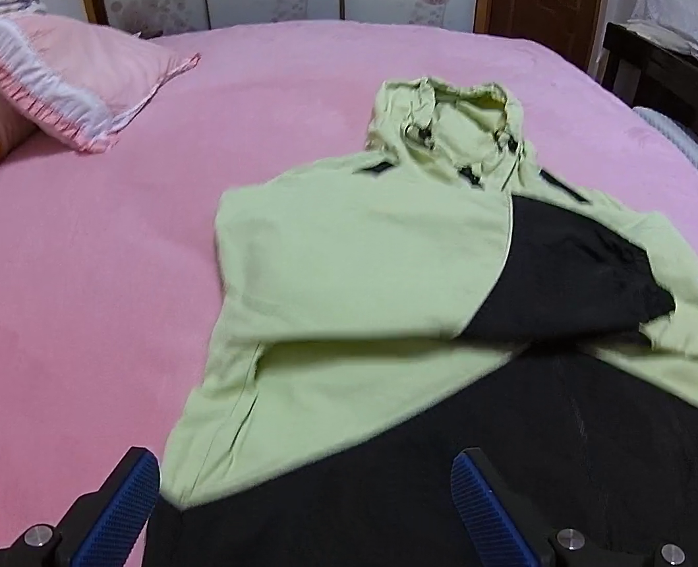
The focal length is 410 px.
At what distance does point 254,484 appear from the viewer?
209 mm

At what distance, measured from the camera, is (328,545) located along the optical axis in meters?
0.19

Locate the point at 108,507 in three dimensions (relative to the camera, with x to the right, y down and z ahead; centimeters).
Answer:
(-5.1, 4.7, 6.6)

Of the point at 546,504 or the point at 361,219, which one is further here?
the point at 361,219

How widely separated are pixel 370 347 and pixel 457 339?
0.07m

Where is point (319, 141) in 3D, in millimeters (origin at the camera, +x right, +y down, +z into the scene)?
(-34, -191, 519)

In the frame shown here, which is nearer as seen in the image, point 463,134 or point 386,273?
point 386,273

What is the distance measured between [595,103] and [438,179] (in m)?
0.70

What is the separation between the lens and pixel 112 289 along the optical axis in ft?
1.07

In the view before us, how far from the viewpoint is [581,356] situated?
0.29 metres

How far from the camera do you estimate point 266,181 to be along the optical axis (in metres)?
0.45

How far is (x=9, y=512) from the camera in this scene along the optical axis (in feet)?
0.57

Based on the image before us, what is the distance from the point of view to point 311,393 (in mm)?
257

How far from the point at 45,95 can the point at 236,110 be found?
0.33m

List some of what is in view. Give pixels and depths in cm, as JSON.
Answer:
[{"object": "pink bed", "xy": [72, 326], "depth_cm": 29.6}]

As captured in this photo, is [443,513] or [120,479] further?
[443,513]

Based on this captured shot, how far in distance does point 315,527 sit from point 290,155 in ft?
1.39

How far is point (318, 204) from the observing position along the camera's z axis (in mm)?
388
